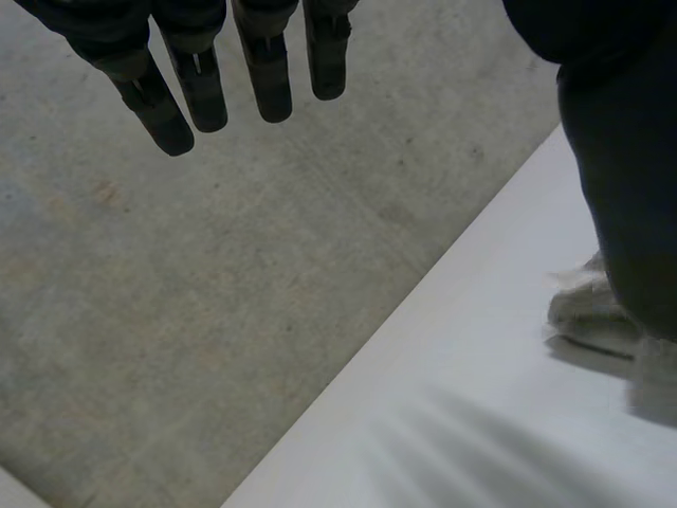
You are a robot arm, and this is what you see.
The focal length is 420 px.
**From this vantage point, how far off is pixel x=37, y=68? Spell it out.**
Fifty-five centimetres.

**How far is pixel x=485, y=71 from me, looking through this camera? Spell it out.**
Seventy-one centimetres.

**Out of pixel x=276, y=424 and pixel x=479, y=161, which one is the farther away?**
Pixel x=479, y=161.

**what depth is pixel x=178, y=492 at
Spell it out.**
Fifty-six centimetres.

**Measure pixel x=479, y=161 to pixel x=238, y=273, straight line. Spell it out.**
Forty-four centimetres.

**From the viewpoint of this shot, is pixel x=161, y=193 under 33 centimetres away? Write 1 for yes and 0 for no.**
0

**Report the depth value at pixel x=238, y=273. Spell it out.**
Fifty-nine centimetres.

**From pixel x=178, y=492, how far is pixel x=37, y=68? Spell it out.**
Sixty centimetres.

